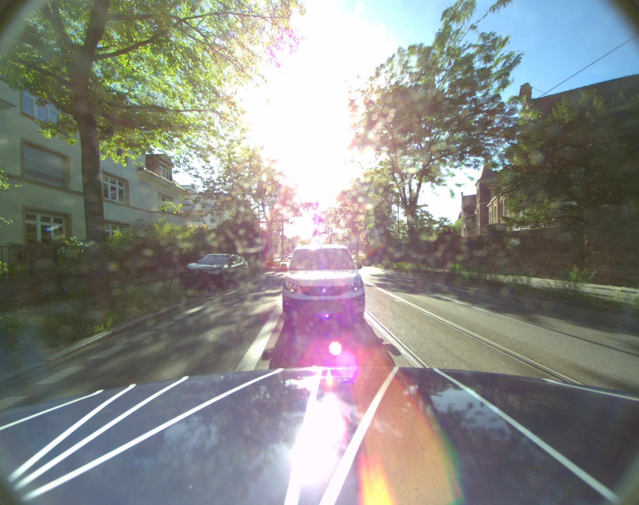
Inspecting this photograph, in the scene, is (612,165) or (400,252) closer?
(612,165)

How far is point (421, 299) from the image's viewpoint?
792 centimetres

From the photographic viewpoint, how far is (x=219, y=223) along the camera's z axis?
33.2 m

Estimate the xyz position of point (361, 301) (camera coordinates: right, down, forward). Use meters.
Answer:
(0.80, 0.92, 4.49)

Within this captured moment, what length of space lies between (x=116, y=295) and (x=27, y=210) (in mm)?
9561

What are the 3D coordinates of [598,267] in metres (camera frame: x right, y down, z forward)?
(9.94, 0.44, 8.03)

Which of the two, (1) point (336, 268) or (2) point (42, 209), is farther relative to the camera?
(2) point (42, 209)

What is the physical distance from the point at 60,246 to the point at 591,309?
21173 millimetres

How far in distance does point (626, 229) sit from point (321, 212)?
66.5 m

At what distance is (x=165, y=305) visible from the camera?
715 centimetres

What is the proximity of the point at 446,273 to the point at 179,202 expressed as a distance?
24.5 m

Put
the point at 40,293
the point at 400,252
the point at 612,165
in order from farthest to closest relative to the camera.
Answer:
the point at 400,252, the point at 612,165, the point at 40,293

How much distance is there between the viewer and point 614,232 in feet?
25.0

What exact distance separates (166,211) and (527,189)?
27.6 metres

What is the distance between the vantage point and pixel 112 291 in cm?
622

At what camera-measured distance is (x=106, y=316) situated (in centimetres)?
523

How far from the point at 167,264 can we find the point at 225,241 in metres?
13.7

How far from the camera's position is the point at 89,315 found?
5.13 metres

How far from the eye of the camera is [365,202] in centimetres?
2559

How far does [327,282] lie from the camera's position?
464 centimetres

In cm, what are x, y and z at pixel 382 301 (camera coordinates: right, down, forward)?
(206, 155, 751)

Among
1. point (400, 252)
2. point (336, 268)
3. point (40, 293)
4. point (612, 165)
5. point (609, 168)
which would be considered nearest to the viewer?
point (336, 268)

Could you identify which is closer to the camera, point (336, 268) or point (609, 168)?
point (336, 268)
